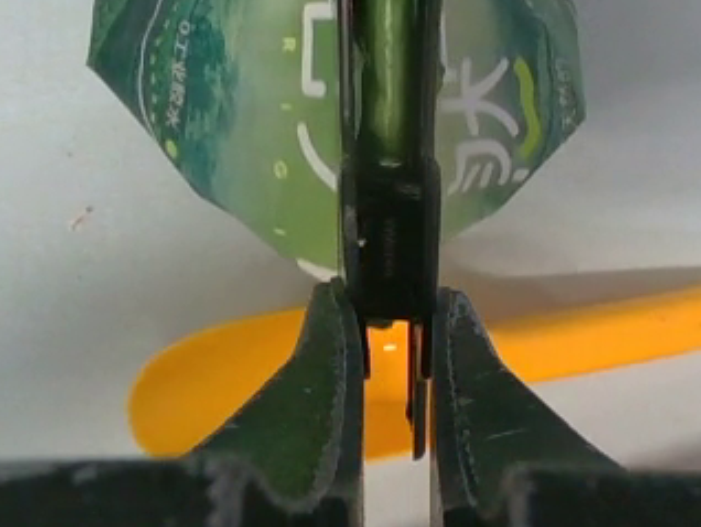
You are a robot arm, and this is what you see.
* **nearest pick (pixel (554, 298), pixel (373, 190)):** Pixel (373, 190)
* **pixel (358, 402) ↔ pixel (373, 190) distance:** 0.047 m
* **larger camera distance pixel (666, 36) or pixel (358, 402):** Pixel (666, 36)
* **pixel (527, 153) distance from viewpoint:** 0.202 m
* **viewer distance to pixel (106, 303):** 0.337 m
